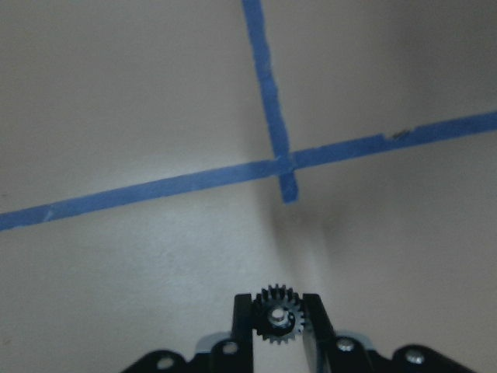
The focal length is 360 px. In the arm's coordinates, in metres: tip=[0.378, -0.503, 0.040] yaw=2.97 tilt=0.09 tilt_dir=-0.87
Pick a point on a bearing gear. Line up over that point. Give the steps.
Bearing gear: at (276, 307)
Where the gripper would land: (276, 316)
Offset right in the picture ≈ 0.000 m
Offset up in the picture ≈ 0.011 m
Picture right, in the arm's axes = (cos(yaw), sin(yaw)) = (cos(2.97), sin(2.97)) = (-0.985, 0.171)
Picture up, in the arm's axes = (-sin(yaw), cos(yaw)) = (-0.171, -0.985)
Move = offset right × picture right + offset up × picture up = 0.000 × (-0.985, 0.171) + 0.011 × (-0.171, -0.985) = (-0.002, -0.011) m
Goal = tip + move = (0.378, -0.503) + (-0.002, -0.011) = (0.376, -0.514) m
Length of the move = √((-0.002)² + (-0.011)²) = 0.011 m
Lined up before moving (within 0.02 m)? 0.011 < 0.02, so yes
